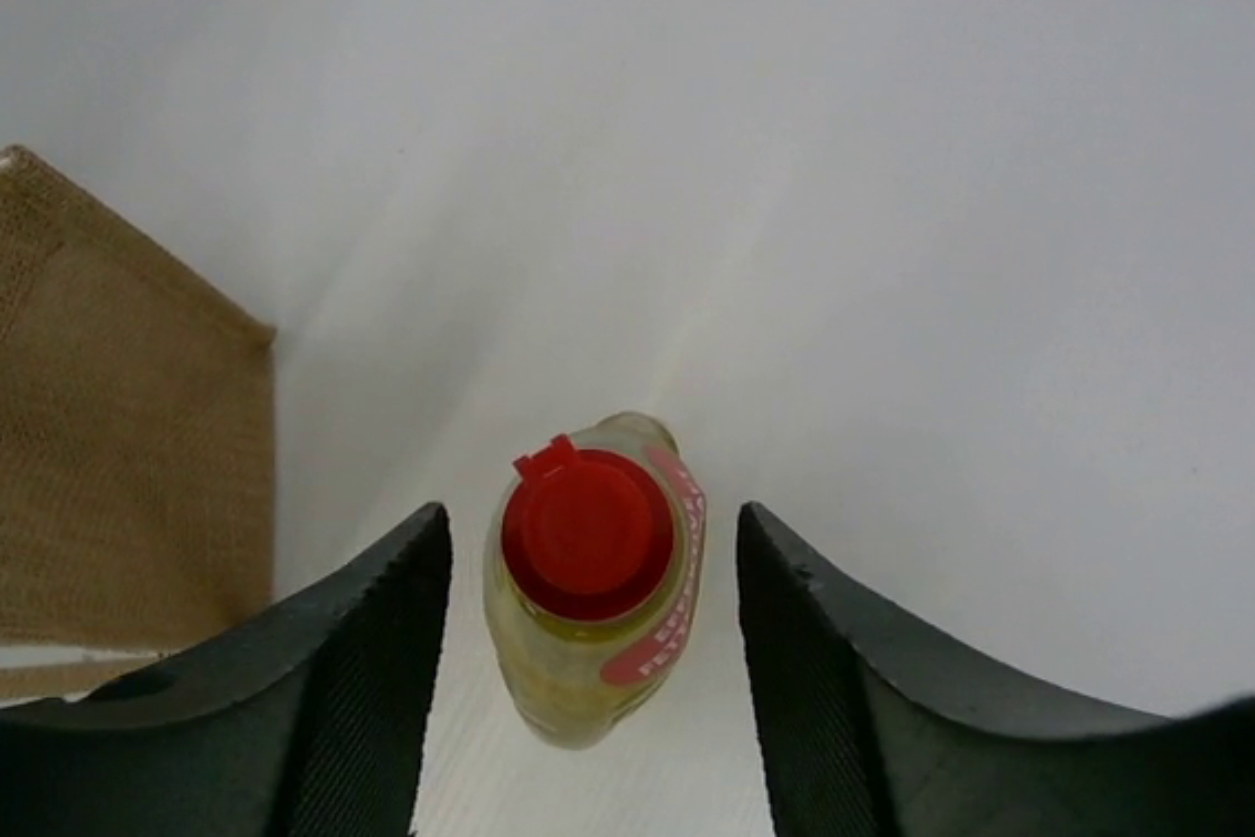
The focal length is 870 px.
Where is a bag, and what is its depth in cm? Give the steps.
Pixel: (89, 390)
Opposite edges: (89, 195), (89, 645)
Span in pixels = 645 - 195 = 450 px
Real span ≈ 12.3 cm
Depth = focal length × real span / span in pixels = 870 × 12.3 / 450 = 23.8 cm
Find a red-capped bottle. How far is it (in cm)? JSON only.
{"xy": [600, 519], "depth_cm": 13.7}
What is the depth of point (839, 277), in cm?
36.7
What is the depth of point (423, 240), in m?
0.373
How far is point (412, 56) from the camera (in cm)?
39.9
